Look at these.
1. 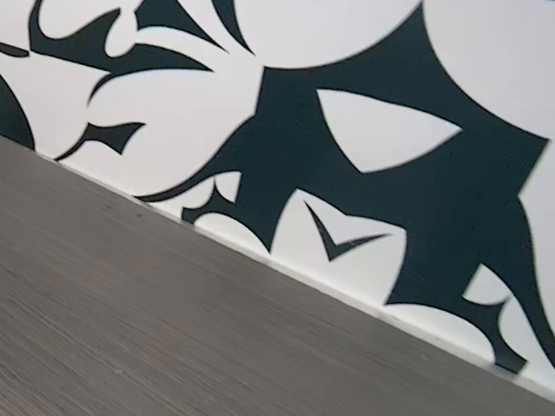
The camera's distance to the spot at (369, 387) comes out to 53 cm.
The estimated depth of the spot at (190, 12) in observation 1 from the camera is 60 cm.
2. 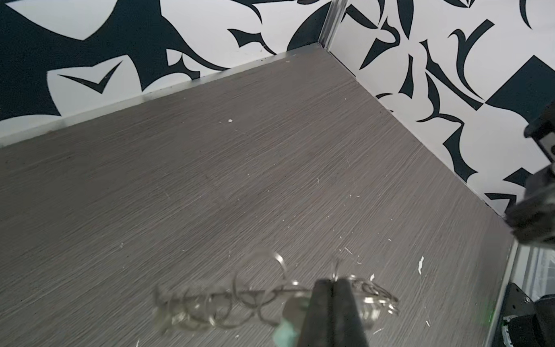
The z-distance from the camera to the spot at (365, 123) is 66 cm.
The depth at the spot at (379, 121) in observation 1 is 57 cm.
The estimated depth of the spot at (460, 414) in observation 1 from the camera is 53 cm.
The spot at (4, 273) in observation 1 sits 53 cm from the camera.
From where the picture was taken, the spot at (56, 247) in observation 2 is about 41 cm away.
